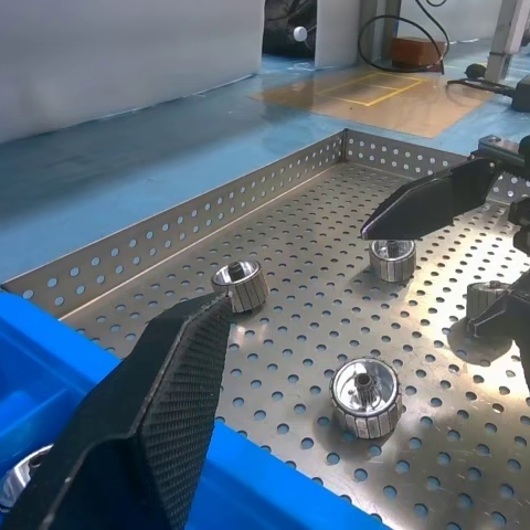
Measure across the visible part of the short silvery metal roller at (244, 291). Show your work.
Real span ~ 3.3 cm
Edges: (230, 263), (252, 308)
Span in the image = sqrt((252 - 230)**2 + (308 - 263)**2) = 50 px
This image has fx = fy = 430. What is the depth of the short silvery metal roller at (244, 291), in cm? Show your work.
Depth = focal length * real span / span in the image = 430 * 3.3 / 50 = 28.4 cm
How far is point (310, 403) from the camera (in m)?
0.233
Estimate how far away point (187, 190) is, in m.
0.438
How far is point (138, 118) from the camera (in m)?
0.629
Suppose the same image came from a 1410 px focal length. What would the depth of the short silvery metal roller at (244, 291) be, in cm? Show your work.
Depth = focal length * real span / span in the image = 1410 * 3.3 / 50 = 93.1 cm
